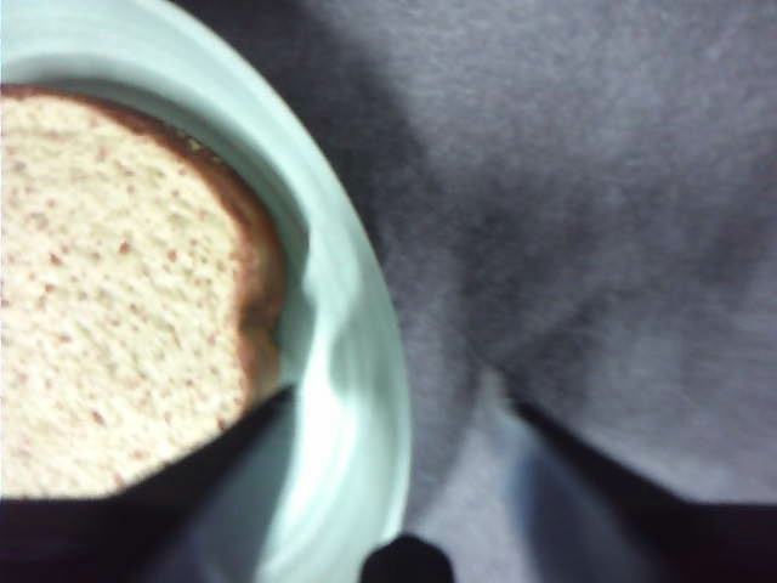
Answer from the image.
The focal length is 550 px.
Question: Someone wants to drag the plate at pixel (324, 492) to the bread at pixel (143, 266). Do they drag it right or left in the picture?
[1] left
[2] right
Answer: [1] left

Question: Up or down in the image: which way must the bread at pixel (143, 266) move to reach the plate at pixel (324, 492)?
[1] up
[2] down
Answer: [2] down

